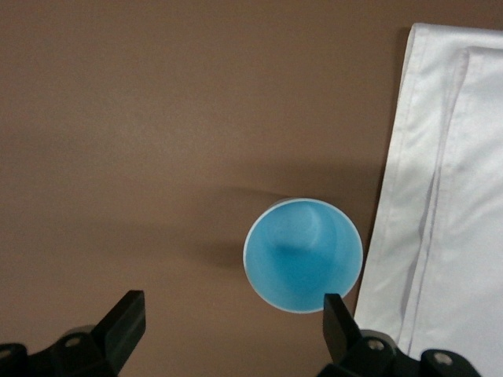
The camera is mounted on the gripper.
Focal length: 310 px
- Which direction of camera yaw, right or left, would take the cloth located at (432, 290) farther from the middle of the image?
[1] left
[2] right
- 1
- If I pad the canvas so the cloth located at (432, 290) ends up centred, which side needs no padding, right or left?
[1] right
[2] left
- 2
